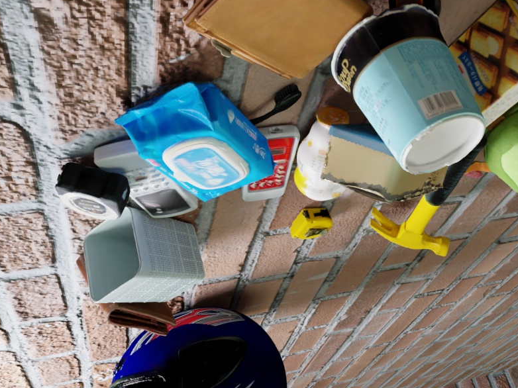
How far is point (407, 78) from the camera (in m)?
0.479
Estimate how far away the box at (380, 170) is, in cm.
63.9
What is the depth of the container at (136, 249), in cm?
73.8
